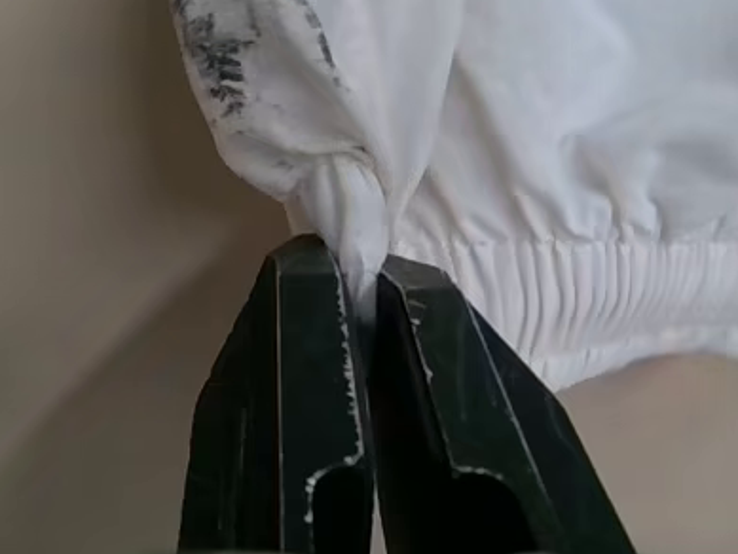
the surface at x=589, y=331 depth from viewpoint	0.133 metres
depth reading for the surface at x=556, y=126	0.115 metres
nearest to cam (the surface at x=353, y=164|the surface at x=444, y=243)	the surface at x=353, y=164
the surface at x=112, y=359/the surface at x=691, y=323 farther from lens	the surface at x=691, y=323
distance from camera to the surface at x=137, y=279	0.100 metres
